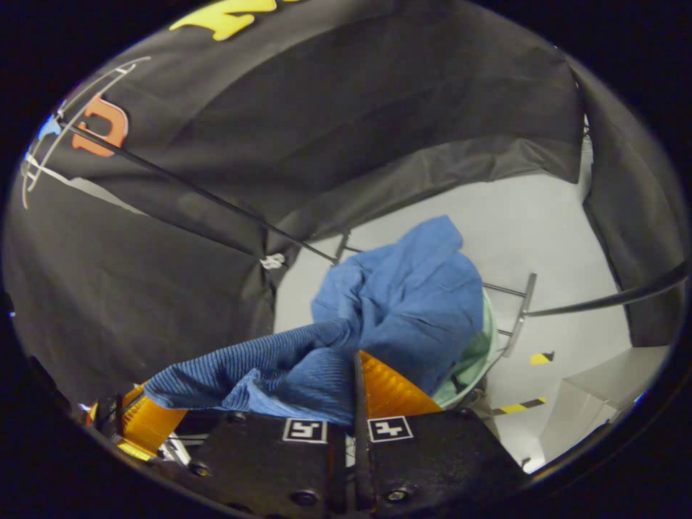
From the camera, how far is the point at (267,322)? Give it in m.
1.166 meters
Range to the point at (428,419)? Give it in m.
0.060 meters
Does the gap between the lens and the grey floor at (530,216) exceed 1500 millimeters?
no
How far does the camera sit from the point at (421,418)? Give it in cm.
6.2 centimeters
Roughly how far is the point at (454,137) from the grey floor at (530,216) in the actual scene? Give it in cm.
46.1 centimeters
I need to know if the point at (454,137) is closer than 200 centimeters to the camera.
yes
